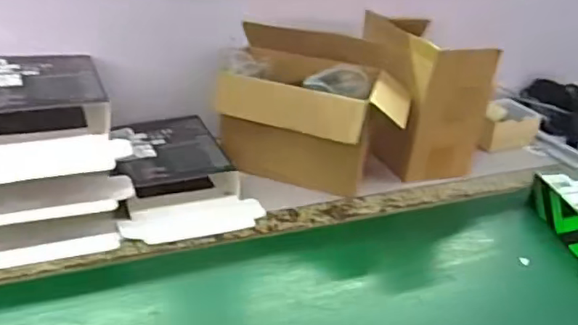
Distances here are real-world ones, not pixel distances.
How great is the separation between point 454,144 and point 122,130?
534mm

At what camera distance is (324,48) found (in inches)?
36.25

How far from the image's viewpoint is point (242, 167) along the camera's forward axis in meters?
0.900

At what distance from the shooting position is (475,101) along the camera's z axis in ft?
2.959

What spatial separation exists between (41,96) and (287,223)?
36.7 centimetres

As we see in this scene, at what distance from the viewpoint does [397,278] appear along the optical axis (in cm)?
104.6

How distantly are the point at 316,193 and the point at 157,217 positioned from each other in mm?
246

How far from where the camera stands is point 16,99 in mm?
718

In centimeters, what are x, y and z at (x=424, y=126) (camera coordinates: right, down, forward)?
(21.5, -5.7, 90.8)

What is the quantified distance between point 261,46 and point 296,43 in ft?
0.189

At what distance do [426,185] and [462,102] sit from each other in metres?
0.150

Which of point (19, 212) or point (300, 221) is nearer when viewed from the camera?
point (19, 212)

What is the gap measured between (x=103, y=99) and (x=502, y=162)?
0.803m

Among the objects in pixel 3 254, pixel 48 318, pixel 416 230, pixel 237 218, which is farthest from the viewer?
pixel 416 230

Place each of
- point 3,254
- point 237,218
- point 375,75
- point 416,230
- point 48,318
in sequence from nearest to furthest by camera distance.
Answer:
1. point 48,318
2. point 3,254
3. point 237,218
4. point 375,75
5. point 416,230

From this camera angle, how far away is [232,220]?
31.66 inches

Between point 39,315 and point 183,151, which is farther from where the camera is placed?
point 183,151

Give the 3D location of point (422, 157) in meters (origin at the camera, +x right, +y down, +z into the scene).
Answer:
(0.219, -0.009, 0.936)

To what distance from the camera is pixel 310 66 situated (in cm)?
92.8

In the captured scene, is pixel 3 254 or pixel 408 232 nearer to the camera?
pixel 3 254

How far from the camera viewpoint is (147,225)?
0.772 m

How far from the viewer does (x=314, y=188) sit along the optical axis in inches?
34.93

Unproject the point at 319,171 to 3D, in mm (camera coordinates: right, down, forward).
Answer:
(46, 14, 862)
